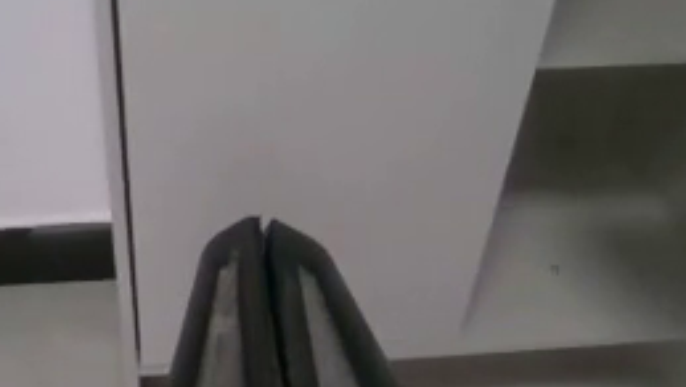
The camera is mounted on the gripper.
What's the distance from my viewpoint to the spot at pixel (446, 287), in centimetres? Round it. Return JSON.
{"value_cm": 69}
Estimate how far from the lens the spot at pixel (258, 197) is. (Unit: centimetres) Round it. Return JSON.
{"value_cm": 59}
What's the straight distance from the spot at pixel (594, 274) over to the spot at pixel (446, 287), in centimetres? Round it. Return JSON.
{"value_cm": 20}
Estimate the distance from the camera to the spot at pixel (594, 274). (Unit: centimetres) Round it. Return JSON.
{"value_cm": 83}
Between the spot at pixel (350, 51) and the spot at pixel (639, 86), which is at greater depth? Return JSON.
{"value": "spot at pixel (639, 86)"}
